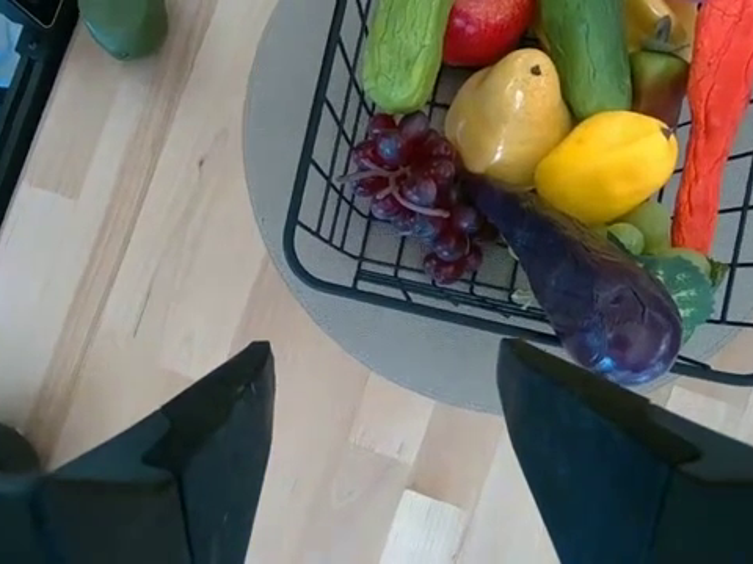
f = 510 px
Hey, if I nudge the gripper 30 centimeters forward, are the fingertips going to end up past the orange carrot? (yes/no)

yes

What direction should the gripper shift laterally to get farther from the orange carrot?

left

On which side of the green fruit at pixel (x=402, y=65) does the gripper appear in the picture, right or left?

left

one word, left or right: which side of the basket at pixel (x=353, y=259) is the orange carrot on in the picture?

right

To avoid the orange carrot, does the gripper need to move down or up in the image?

down

